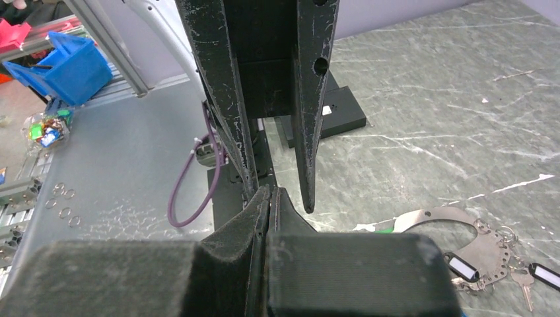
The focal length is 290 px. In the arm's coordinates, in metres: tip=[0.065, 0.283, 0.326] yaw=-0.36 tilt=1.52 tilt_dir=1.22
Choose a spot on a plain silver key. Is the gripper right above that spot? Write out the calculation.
Plain silver key: pixel (522, 277)
Spot straight below the gripper: (321, 306)
Error right in the image ≈ 0.267 m
Error up in the image ≈ 0.029 m
Image right, in the arm's axes = (cos(yaw), sin(yaw)) = (cos(-0.36), sin(-0.36)) = (0.936, -0.352)
Image up, in the arm's axes = (-sin(yaw), cos(yaw)) = (0.352, 0.936)
Move = error right * image right + error up * image up = 0.267 * (0.936, -0.352) + 0.029 * (0.352, 0.936) = (0.260, -0.067) m
Goal = tip + move = (0.065, 0.283) + (0.260, -0.067) = (0.325, 0.216) m
Length of the move = sqrt(0.260^2 + (-0.067)^2) = 0.268 m
Lined up (within 0.02 m)? 0.268 >= 0.02, so no
